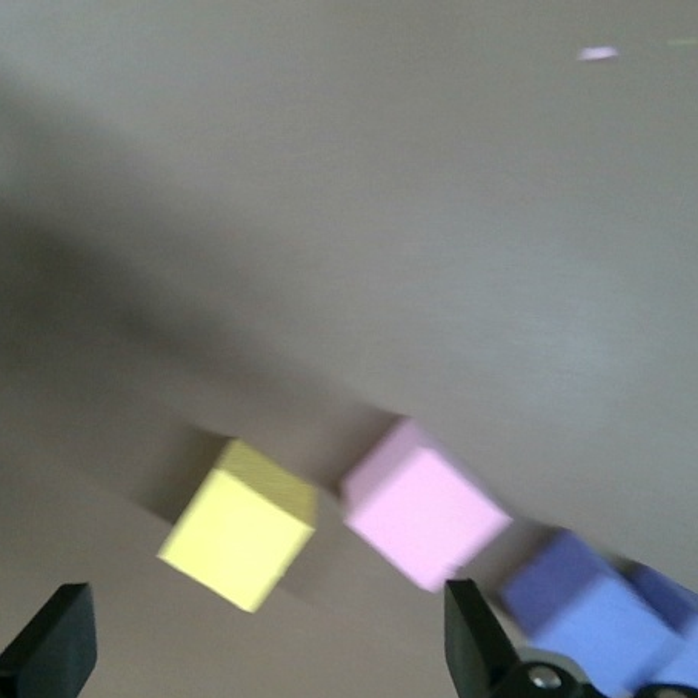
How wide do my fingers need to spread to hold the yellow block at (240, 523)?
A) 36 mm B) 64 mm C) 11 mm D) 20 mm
B
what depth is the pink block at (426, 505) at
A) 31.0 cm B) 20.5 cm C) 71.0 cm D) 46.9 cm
A
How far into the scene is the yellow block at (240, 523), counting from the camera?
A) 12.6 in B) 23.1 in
A
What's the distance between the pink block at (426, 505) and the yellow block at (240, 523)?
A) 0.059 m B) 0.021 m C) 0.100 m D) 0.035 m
C
